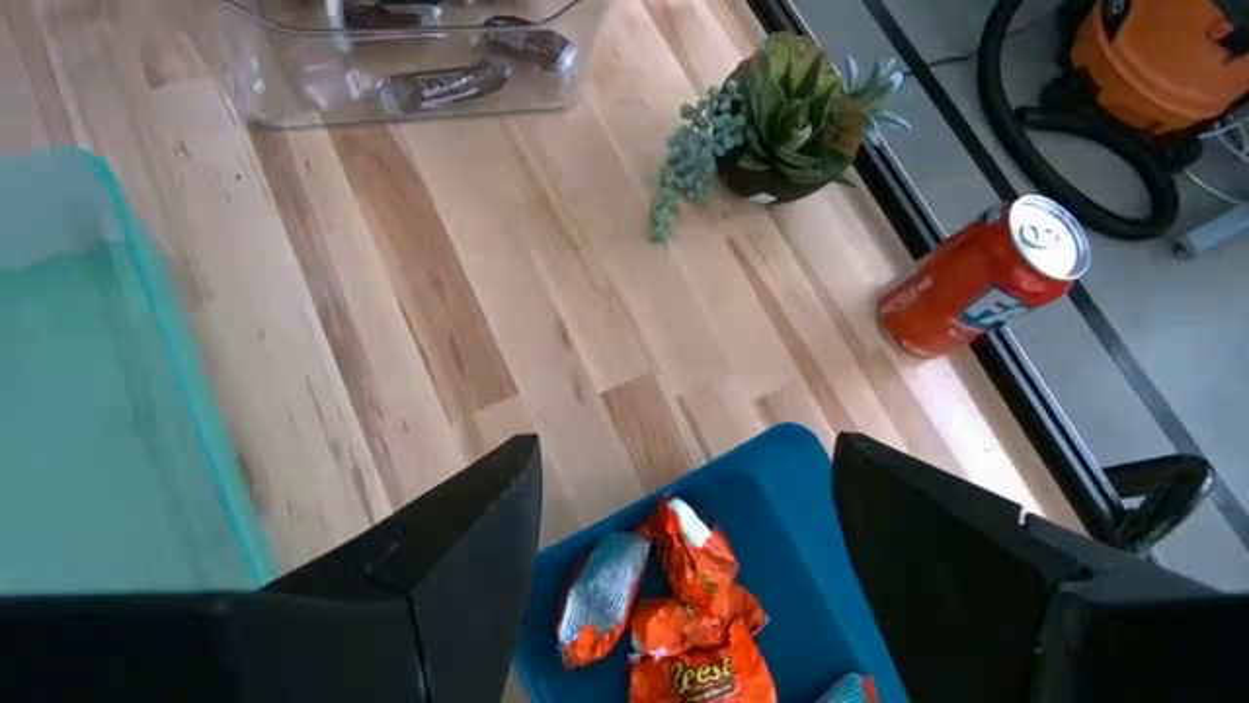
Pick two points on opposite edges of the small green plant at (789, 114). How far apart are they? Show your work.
Physical size ≈ 15.9 cm
Endpoints: (668, 153), (902, 79)
Apparent size = √((902 - 668)² + (153 - 79)²) = 245 px
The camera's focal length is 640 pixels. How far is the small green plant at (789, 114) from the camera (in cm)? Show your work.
Depth = focal length × physical size / apparent size = 640 × 15.9 / 245 = 41.5 cm
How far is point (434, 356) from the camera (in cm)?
37.4
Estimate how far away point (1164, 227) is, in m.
1.81
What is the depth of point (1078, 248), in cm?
36.0
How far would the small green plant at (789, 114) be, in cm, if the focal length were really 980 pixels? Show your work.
Depth = focal length × physical size / apparent size = 980 × 15.9 / 245 = 63.6 cm
